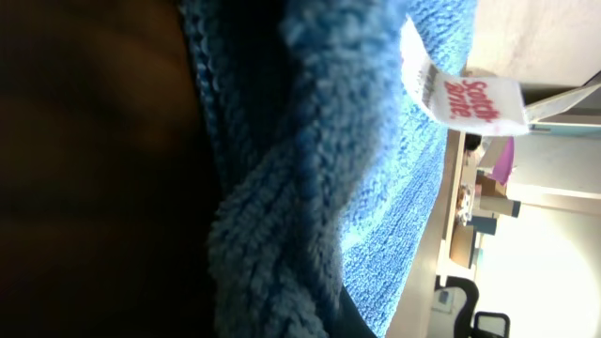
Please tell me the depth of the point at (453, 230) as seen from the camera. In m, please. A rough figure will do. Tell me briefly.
The distance between the lens and the point at (453, 230) is 1.2 m.
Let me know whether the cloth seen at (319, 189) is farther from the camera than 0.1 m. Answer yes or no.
No.
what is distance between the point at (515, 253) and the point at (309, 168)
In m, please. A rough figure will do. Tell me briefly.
The distance from the point at (515, 253) to the point at (309, 168) is 3.7 m.
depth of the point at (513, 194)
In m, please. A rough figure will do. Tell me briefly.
The range from the camera to the point at (513, 194) is 3.0 m.
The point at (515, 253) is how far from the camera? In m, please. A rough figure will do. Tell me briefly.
The depth of the point at (515, 253) is 3.0 m.
